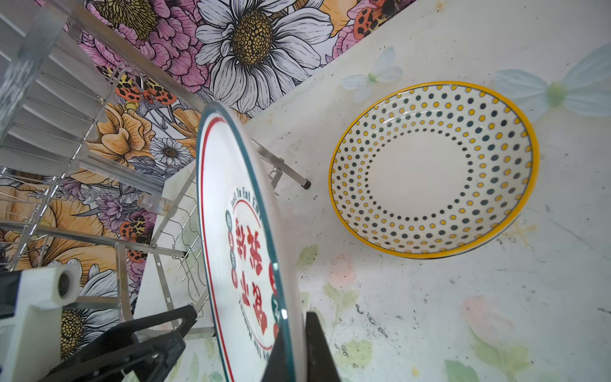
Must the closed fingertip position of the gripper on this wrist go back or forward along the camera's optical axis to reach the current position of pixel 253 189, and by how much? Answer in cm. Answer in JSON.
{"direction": "back", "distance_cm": 2.1}

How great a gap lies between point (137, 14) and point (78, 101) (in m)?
0.305

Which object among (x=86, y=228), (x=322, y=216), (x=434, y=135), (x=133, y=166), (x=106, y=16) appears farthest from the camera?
(x=133, y=166)

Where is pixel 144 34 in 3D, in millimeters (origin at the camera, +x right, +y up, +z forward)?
(-311, 308, 427)

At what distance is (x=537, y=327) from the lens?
19.7 cm

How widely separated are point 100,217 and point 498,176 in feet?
3.009

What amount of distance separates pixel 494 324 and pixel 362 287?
132mm

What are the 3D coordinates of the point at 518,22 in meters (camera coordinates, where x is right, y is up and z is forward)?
(0.304, 0.230, 0.297)

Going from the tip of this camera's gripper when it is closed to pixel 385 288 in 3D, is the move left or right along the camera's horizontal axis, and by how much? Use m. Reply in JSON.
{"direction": "right", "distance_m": 0.108}

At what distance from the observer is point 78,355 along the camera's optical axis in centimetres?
18.1

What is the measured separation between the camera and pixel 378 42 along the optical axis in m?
0.436

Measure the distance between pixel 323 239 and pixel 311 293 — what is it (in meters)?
0.077

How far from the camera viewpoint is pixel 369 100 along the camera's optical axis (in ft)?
1.300

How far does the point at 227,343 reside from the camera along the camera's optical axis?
193 millimetres

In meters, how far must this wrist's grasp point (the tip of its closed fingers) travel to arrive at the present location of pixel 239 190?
0.088

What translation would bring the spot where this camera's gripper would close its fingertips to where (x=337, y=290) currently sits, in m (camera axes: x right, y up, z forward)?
(0.053, -0.070, 0.210)

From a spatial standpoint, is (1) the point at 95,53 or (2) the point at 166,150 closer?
(1) the point at 95,53

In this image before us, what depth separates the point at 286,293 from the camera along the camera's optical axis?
0.067 m

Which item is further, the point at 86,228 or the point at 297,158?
the point at 86,228

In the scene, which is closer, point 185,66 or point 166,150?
point 185,66

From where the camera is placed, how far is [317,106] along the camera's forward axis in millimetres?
466

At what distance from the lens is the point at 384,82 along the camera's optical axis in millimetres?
391

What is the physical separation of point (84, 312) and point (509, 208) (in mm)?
880

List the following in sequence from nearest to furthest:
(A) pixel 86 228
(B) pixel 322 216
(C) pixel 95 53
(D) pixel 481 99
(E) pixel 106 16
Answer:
(D) pixel 481 99 → (B) pixel 322 216 → (E) pixel 106 16 → (C) pixel 95 53 → (A) pixel 86 228

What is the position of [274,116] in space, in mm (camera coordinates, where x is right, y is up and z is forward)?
(-65, 196, 541)

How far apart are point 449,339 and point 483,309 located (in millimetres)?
45

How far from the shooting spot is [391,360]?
0.801 ft
